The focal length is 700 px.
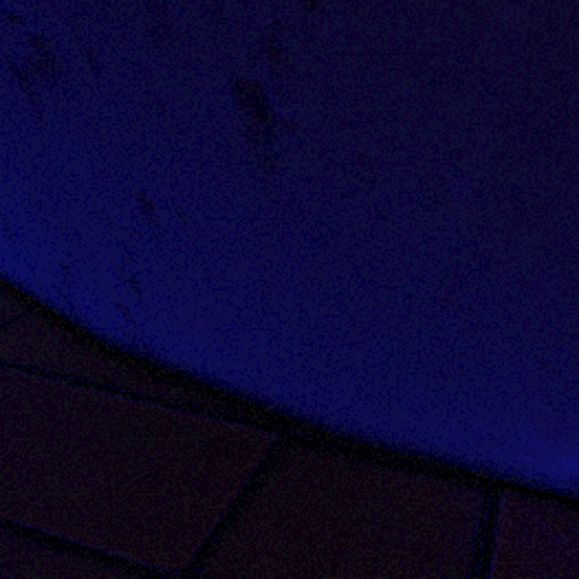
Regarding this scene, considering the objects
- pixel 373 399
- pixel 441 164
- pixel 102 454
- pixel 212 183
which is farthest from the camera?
pixel 102 454

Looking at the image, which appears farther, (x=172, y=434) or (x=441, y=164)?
(x=172, y=434)

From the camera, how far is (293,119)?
3.28 ft

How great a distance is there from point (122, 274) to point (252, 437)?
0.44 m

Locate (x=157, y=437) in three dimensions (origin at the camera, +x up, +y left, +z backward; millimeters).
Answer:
(-306, 272, -1457)

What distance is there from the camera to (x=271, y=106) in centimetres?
101

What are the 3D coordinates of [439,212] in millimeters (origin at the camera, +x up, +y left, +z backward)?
(108, -213, -997)

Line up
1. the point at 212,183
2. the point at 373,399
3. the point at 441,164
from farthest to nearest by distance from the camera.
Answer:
the point at 373,399 > the point at 212,183 > the point at 441,164

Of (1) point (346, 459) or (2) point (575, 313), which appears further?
(1) point (346, 459)

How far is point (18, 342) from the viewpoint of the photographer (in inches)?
72.0

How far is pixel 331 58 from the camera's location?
922mm

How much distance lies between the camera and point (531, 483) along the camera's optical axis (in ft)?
4.35

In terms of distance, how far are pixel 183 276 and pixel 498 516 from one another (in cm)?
73

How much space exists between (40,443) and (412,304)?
814mm

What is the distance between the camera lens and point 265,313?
50.7 inches

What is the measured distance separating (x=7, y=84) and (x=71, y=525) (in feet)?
2.66

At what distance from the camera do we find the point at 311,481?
134cm

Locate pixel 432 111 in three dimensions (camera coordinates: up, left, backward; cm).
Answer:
(23, -19, -91)

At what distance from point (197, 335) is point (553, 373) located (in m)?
0.72

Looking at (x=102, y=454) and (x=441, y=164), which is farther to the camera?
(x=102, y=454)

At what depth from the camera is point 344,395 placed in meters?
1.33

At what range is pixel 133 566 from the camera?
1.12m

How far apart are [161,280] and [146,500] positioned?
0.42m
